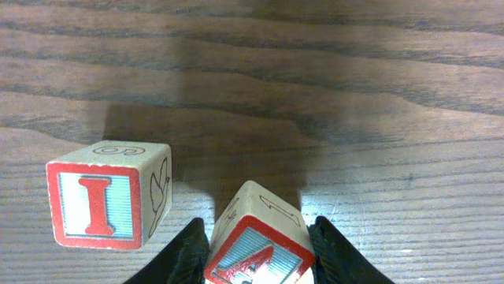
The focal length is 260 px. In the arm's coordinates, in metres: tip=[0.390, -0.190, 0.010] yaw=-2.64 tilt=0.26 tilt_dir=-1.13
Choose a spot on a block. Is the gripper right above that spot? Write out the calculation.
Block: at (109, 180)
Where the gripper would land: (251, 232)
Error right in the picture ~ -0.045 m
Error up in the picture ~ 0.024 m
Picture right, in the arm's axes = (cos(yaw), sin(yaw)) = (cos(-2.64), sin(-2.64)) = (-0.877, -0.481)
Picture up, in the arm's axes = (-sin(yaw), cos(yaw)) = (0.481, -0.877)
Move = error right * picture right + error up * picture up = -0.045 * (-0.877, -0.481) + 0.024 * (0.481, -0.877) = (0.051, 0.001) m
Goal = tip + move = (0.390, -0.190) + (0.051, 0.001) = (0.441, -0.189) m
Distance to move = sqrt(0.051**2 + 0.001**2) = 0.051 m
Lined up (within 0.02 m)? 0.051 >= 0.02, so no
